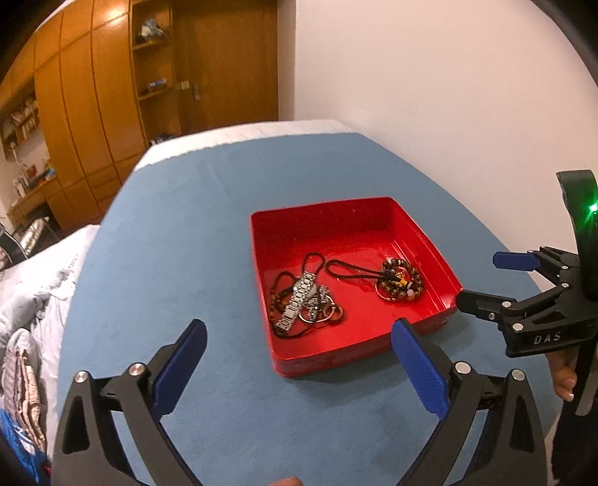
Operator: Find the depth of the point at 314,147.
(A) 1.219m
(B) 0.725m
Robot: B
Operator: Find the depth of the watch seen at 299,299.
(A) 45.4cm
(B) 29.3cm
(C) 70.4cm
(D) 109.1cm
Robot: B
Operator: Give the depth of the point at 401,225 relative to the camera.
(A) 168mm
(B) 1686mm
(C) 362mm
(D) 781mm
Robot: C
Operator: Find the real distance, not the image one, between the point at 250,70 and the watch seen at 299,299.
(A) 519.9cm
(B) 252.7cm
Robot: B
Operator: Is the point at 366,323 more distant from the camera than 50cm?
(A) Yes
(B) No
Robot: B
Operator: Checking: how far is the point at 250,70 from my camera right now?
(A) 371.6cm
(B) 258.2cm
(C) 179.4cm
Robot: C
